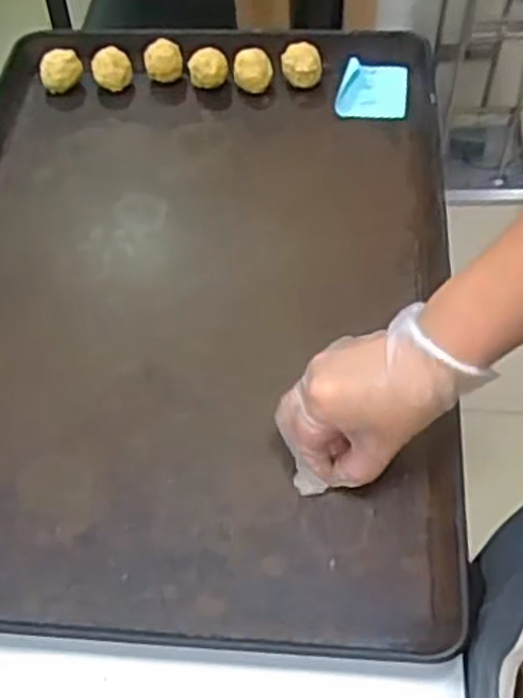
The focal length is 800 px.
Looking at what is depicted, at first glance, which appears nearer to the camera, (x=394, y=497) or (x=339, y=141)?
(x=394, y=497)

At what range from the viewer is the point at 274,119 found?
78.0cm

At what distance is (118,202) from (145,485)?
11.40 inches

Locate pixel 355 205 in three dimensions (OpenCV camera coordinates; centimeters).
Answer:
(8.0, -12.2, 70.9)

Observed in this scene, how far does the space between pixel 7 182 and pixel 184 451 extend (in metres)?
0.340

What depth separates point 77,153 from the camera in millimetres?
755

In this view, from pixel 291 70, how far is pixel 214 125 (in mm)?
94

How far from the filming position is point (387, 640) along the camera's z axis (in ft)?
1.484

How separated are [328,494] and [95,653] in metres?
0.175

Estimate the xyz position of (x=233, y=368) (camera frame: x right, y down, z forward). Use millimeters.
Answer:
(-22, 16, 591)

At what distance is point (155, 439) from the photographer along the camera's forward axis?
0.554 m

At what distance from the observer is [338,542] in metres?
0.496

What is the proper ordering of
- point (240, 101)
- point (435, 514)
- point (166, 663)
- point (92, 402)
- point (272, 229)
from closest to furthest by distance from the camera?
point (166, 663)
point (435, 514)
point (92, 402)
point (272, 229)
point (240, 101)

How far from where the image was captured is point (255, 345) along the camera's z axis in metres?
0.603

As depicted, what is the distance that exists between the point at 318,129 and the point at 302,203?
96mm

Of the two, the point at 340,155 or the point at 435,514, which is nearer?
the point at 435,514

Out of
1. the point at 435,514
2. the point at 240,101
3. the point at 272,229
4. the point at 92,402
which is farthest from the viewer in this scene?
the point at 240,101

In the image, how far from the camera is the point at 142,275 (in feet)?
2.137

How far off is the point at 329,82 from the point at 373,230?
206 mm

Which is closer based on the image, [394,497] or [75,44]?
[394,497]

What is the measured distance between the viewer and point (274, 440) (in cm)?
54.7

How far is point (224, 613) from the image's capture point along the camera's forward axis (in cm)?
46.6

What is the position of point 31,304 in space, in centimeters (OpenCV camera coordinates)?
(-17.9, -3.3, 62.2)
